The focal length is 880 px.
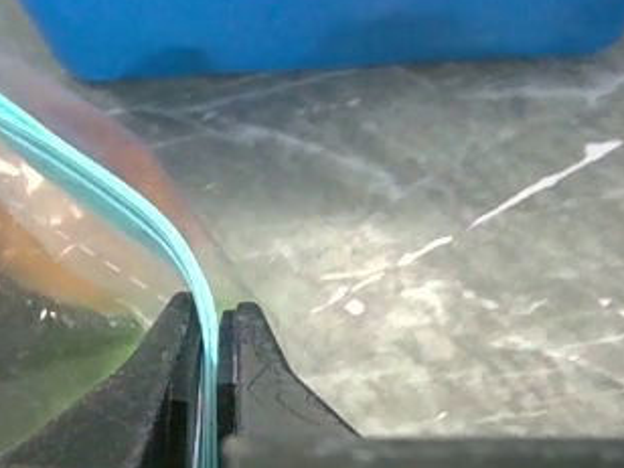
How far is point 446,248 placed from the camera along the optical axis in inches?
17.97

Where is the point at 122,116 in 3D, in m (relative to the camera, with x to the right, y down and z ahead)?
(-0.110, -0.068, 0.502)

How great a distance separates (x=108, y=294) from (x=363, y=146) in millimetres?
345

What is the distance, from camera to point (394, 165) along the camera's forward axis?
18.99 inches

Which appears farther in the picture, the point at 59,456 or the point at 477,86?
the point at 477,86

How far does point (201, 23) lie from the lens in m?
0.458

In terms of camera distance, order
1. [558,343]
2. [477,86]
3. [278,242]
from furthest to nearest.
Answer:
[477,86]
[278,242]
[558,343]

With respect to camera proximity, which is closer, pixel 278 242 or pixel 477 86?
pixel 278 242

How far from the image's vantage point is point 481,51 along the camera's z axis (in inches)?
19.81

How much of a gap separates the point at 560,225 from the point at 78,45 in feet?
0.901

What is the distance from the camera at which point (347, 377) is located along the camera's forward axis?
1.382ft

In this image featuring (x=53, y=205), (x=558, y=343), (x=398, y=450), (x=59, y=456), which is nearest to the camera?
(x=398, y=450)

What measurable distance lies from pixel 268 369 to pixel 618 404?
1.135 ft

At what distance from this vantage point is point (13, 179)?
0.157m

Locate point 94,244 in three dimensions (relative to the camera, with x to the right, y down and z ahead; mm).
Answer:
(-39, 2, 154)

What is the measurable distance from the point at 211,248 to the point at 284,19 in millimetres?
127

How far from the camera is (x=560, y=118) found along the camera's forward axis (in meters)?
0.497

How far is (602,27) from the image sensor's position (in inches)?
19.17

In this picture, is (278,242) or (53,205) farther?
(278,242)

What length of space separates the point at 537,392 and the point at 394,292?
3.23 inches

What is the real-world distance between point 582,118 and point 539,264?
0.323 feet

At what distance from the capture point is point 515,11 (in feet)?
1.527

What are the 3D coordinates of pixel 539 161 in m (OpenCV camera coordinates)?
(0.122, -0.040, 0.482)
